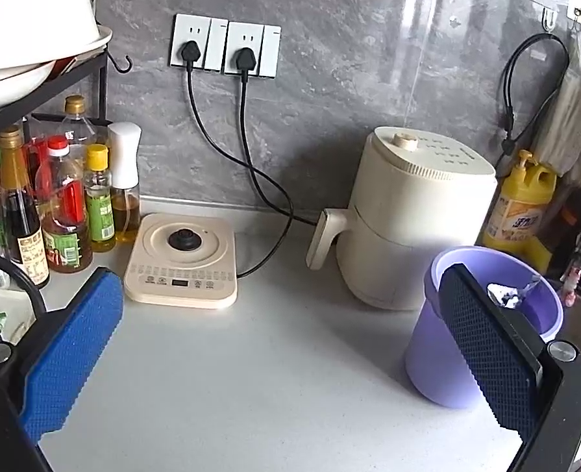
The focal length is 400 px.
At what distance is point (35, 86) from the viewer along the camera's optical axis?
0.293 metres

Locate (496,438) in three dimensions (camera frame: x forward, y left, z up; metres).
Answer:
(0.437, -0.272, -0.286)

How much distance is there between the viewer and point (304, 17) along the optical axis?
0.571m

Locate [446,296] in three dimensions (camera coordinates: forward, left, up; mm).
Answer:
(114, -47, -20)

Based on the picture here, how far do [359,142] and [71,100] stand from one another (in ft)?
1.656

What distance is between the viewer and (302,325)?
589 millimetres

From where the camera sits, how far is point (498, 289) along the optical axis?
494 mm

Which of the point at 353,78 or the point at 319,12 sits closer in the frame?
the point at 319,12

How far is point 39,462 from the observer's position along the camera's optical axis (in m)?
0.049

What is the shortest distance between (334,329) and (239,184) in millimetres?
316

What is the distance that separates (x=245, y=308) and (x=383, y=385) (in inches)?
9.20

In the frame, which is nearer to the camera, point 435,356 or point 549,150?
point 435,356

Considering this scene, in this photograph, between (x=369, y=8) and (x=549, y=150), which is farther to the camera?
(x=549, y=150)

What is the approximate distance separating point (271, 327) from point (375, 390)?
0.574 ft

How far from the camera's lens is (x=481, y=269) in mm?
532

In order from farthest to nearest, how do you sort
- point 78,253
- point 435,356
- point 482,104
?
point 482,104 > point 78,253 > point 435,356

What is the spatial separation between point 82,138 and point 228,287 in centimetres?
32.5

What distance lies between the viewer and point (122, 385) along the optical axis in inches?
17.17

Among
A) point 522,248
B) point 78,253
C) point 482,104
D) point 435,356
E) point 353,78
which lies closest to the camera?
point 435,356

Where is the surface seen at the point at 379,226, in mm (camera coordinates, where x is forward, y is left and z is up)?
(578, -130, 11)

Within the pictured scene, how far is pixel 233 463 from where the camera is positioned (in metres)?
0.385

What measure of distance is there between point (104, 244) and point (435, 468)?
1.948 feet

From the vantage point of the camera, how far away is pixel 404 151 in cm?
54.9
